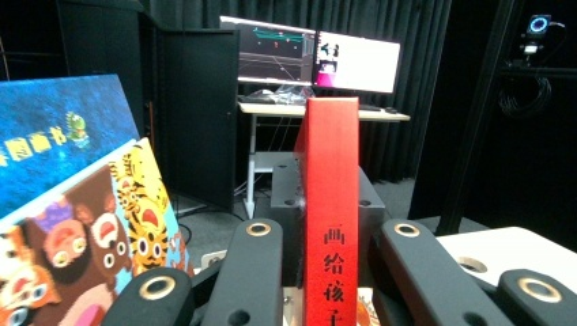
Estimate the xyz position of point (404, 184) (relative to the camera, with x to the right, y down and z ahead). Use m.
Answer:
(1.129, 0.201, 2.861)

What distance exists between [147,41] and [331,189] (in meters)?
1.881

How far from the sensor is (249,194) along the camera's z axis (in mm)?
2112

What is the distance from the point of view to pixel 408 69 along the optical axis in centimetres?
253.4

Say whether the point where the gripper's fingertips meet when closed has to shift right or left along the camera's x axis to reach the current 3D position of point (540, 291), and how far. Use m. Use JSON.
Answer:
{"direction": "right", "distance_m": 0.038}

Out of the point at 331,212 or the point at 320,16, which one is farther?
the point at 320,16

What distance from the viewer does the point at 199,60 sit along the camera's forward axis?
1623mm

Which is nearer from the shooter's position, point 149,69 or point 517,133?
point 517,133

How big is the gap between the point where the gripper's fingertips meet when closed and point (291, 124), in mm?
2261

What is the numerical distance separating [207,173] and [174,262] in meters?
1.672

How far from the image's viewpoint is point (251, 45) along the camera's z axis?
1824 millimetres

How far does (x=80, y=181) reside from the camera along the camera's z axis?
11.1cm

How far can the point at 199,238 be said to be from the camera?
1670 millimetres

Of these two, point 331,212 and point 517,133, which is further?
point 517,133

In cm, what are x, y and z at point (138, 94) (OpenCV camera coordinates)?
(-61.7, -28.4, 120.6)

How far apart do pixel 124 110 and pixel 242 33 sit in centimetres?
178.7

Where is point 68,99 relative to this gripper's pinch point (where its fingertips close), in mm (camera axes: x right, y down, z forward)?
(-106, -35, 16)

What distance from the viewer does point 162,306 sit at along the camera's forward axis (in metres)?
0.051

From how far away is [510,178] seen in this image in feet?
4.905

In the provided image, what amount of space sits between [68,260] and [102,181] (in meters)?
0.036

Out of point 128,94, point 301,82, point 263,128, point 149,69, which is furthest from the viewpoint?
point 263,128

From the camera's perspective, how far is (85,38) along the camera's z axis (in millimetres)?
1029

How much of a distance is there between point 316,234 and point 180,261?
0.145 metres

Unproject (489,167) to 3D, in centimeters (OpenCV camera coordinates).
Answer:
(109.5, 2.4, 159.9)

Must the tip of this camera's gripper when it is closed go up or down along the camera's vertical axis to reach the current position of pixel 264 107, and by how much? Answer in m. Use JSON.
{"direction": "up", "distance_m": 0.310}

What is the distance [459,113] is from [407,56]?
1134 millimetres

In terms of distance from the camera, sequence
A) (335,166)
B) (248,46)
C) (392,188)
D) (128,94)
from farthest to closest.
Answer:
(392,188) → (248,46) → (128,94) → (335,166)
